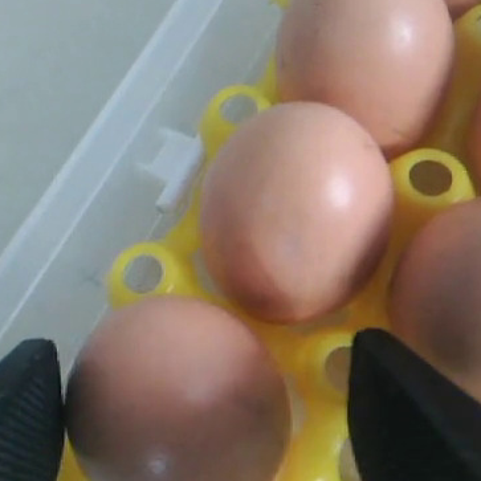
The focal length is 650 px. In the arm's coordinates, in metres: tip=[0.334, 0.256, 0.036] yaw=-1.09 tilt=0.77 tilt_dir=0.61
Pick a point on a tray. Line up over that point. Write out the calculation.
Tray: at (138, 273)
Going straight down, the gripper lands at: (203, 384)
Offset right in the picture ≈ -0.017 m
Offset up in the picture ≈ 0.029 m
Picture right, in the arm's axes = (cos(yaw), sin(yaw)) = (cos(-1.09), sin(-1.09)) = (0.462, -0.887)
Picture up, in the arm's axes = (-sin(yaw), cos(yaw)) = (0.887, 0.462)
Move = offset right * picture right + offset up * picture up = -0.017 * (0.462, -0.887) + 0.029 * (0.887, 0.462) = (0.018, 0.028) m
New position = tip + move = (0.334, 0.256) + (0.018, 0.028) = (0.352, 0.284) m
Length of the move = sqrt(0.018^2 + 0.028^2) = 0.033 m
Lined up before the move (within 0.02 m)? 0.033 >= 0.02, so no
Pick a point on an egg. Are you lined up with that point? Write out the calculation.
Egg: at (178, 411)
Going straight down, the gripper lands at: (203, 384)
Offset right in the picture ≈ -0.003 m
Offset up in the picture ≈ -0.005 m
Picture right, in the arm's axes = (cos(yaw), sin(yaw)) = (cos(-1.09), sin(-1.09)) = (0.462, -0.887)
Picture up, in the arm's axes = (-sin(yaw), cos(yaw)) = (0.887, 0.462)
Move = offset right * picture right + offset up * picture up = -0.003 * (0.462, -0.887) + (-0.005) * (0.887, 0.462) = (-0.006, 0.000) m
New position = tip + move = (0.334, 0.256) + (-0.006, 0.000) = (0.328, 0.256) m
Length of the move = sqrt((-0.006)^2 + 0.000^2) = 0.006 m
Lined up (within 0.02 m)? 0.006 < 0.02, so yes
